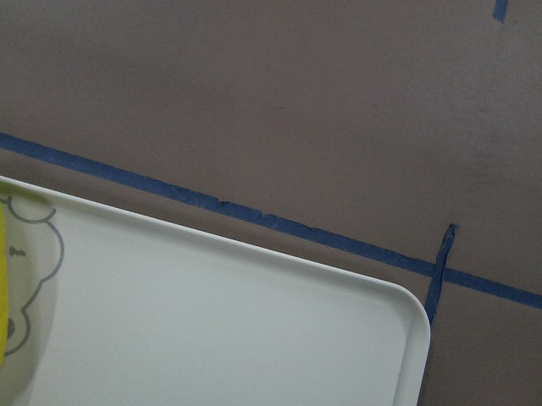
**Question:** Say the depth of point column 129, row 59. Answer in cm. A rough figure will do.
**Answer:** 27 centimetres

**Question:** What is the distance between point column 129, row 59 and point column 485, row 293, measured point to point? Answer in cm. A rough figure will do.
**Answer:** 31 centimetres

**Question:** Judge whether point column 42, row 315 lies more than 60 centimetres away from the camera. Answer yes or no.
**Answer:** no

**Question:** Find the depth of point column 485, row 293. Answer in cm. A rough figure will do.
**Answer:** 29 centimetres

**Question:** Estimate the distance that separates point column 42, row 315 and point column 367, row 387. Answer in cm. A rough figure will do.
**Answer:** 22 centimetres

**Question:** how far away is point column 215, row 307 from the camera in this shot
Answer in cm. A rough figure will do.
**Answer:** 26 centimetres

